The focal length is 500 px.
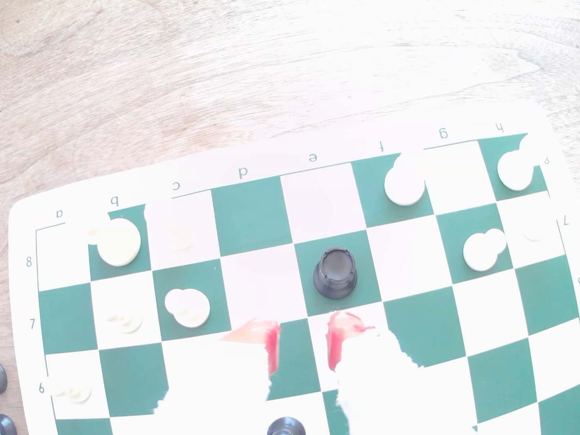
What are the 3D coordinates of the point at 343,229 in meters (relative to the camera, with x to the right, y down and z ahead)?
(0.027, 0.006, 0.249)

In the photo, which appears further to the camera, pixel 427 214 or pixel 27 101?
pixel 27 101

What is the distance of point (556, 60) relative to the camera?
0.904 ft

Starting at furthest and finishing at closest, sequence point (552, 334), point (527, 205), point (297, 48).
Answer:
point (297, 48), point (527, 205), point (552, 334)

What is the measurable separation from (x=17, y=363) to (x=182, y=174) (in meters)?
0.149

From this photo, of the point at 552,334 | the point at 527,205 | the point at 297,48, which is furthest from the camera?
the point at 297,48

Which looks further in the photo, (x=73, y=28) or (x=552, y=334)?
(x=73, y=28)

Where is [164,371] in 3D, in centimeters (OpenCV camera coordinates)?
(-6.2, 7.7, 23.2)

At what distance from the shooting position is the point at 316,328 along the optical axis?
0.235m

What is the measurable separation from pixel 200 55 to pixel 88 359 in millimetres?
189

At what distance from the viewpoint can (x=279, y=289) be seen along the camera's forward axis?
242 millimetres

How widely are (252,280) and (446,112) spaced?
14.3cm

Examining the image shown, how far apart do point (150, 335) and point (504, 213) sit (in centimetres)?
19.6

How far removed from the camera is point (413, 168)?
0.817 feet

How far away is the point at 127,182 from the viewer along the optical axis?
263 millimetres

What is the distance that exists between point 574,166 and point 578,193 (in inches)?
0.69

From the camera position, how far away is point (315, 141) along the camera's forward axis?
264mm

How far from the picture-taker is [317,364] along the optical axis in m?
0.230

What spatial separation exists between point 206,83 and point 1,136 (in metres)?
0.148

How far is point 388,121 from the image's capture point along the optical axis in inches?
10.47

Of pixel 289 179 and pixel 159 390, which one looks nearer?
pixel 159 390

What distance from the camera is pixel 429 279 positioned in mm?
239

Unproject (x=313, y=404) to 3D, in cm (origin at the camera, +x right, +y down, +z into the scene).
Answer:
(1.2, 9.0, 22.4)
